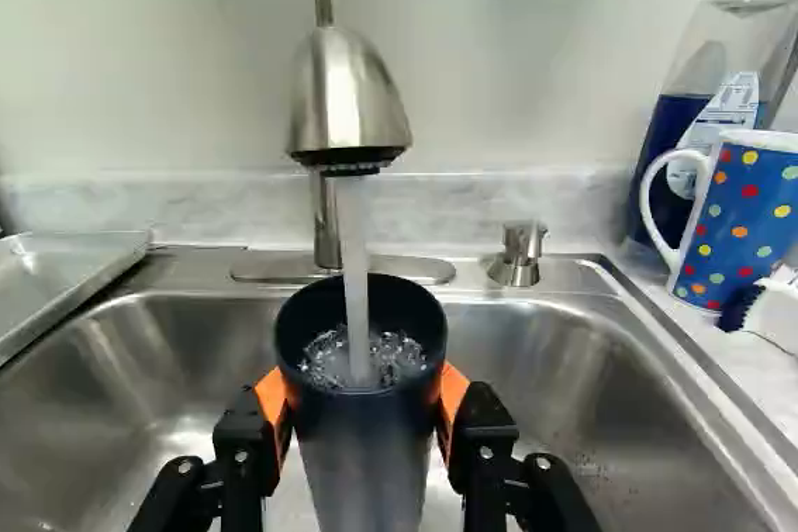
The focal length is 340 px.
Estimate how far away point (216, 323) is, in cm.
37.4
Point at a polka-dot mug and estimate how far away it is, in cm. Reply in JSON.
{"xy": [745, 221], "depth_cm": 26.0}
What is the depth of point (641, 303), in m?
0.321
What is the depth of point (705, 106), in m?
0.279
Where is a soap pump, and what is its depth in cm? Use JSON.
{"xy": [518, 254], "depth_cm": 33.9}
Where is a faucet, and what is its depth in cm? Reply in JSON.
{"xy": [344, 99], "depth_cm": 12.2}
